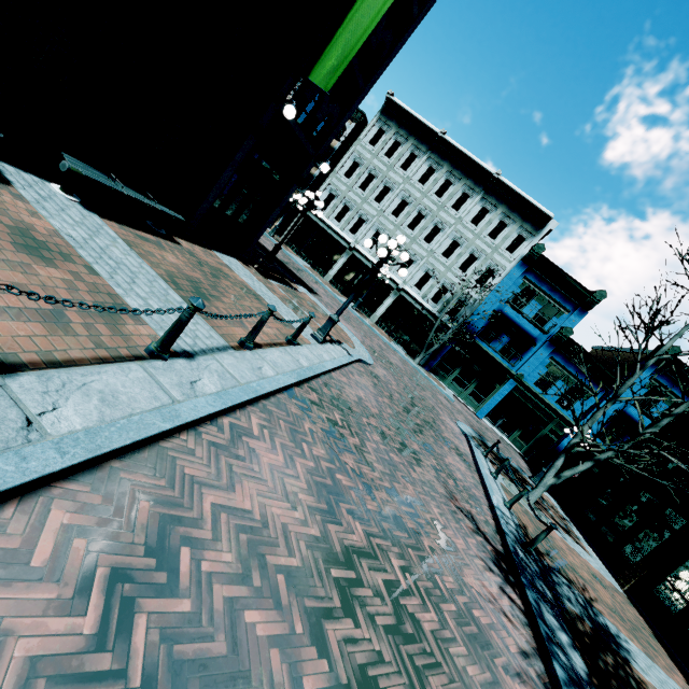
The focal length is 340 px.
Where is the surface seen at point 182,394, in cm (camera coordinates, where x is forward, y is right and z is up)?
(374, -176, -54)

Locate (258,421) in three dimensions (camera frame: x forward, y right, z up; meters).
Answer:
(4.63, -1.15, -1.04)

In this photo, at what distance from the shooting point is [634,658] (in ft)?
22.6

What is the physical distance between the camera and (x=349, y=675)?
2.66 m

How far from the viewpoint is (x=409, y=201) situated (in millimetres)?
26047

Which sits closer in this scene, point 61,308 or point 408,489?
point 61,308

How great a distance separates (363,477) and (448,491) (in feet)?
10.7

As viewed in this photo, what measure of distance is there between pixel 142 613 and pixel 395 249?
28.5 feet

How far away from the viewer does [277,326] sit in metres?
8.27

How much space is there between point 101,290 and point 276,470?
3.14m

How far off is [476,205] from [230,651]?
27788 mm

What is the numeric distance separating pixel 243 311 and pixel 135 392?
14.3 feet

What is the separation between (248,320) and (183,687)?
233 inches

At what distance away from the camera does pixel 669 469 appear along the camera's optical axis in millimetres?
13602

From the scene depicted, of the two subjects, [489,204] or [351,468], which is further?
[489,204]

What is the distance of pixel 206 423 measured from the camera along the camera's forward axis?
386 cm

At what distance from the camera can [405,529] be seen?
5035 millimetres

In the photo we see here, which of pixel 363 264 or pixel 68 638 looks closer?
pixel 68 638

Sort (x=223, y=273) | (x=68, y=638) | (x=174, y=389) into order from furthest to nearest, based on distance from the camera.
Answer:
(x=223, y=273) > (x=174, y=389) > (x=68, y=638)

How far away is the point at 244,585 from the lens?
2.66 metres

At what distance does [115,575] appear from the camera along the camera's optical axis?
213 cm

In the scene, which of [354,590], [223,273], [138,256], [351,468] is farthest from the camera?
[223,273]

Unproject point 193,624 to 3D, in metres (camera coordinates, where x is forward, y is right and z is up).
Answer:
(2.21, -0.97, -1.80)
